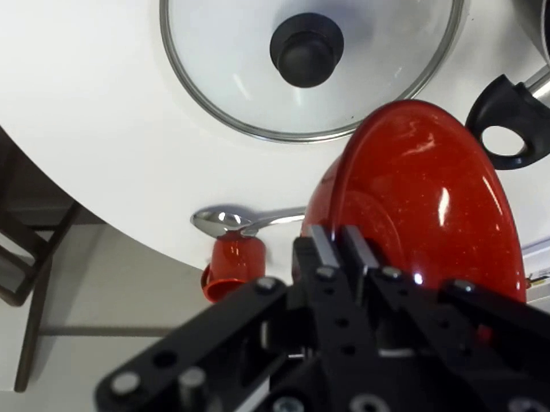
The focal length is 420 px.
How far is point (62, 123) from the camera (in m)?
0.467
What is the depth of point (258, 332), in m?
0.117
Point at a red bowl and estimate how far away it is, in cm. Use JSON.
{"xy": [411, 186], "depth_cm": 24.4}
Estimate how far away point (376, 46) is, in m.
0.373
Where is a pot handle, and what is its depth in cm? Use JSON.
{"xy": [507, 107], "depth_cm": 29.5}
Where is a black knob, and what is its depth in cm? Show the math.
Location: (306, 43)
Edge pixels: (275, 31), (335, 65)
Apparent size = √((335 - 275)² + (65 - 31)²) = 69 px
Actual size ≈ 5.4 cm
Distance = focal length × actual size / apparent size = 420 × 5.4 / 69 = 32.9 cm
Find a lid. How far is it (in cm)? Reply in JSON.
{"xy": [289, 66], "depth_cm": 33.1}
